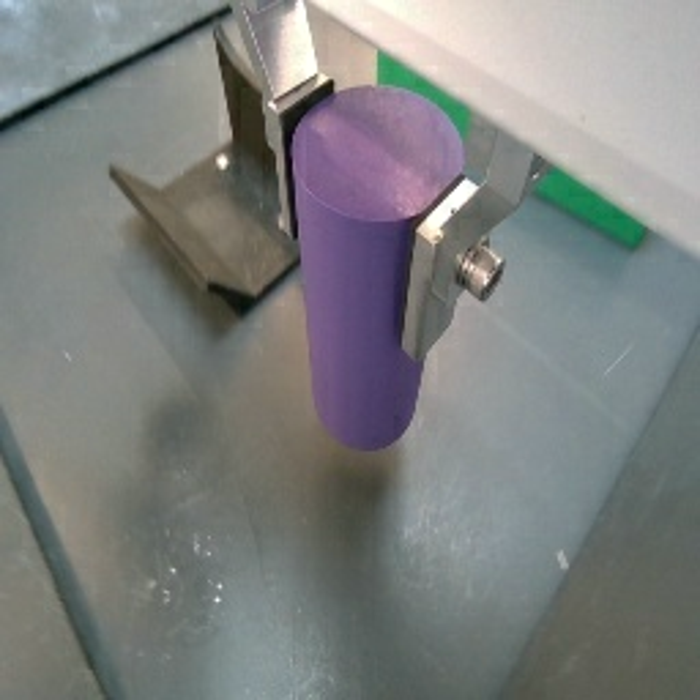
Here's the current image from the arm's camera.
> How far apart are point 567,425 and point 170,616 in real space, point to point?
~21.6 cm
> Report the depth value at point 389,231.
~11.8 cm
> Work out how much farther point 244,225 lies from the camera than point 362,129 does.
~17.1 cm
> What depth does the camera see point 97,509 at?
~22.0 cm
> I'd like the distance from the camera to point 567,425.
~23.4 cm
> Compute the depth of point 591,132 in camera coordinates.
~6.4 cm
